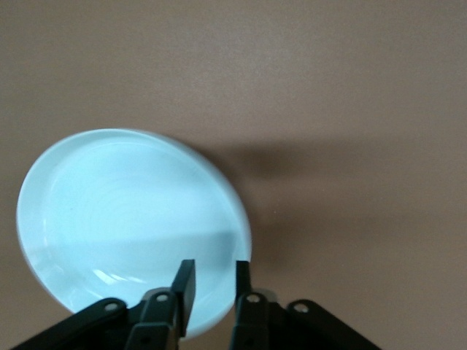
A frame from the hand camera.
need to line the fingers up with the plate at 119,204, which way, left or right?
Answer: Left, judging by the image.
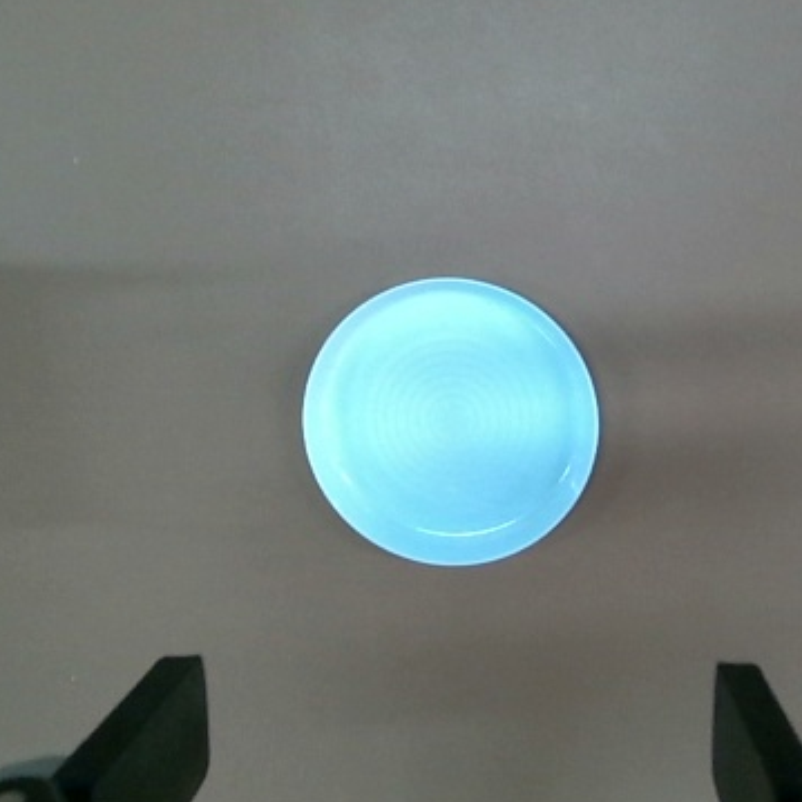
need to line the fingers up with the plate at 447,401, which way, left or right?
Answer: Left, judging by the image.
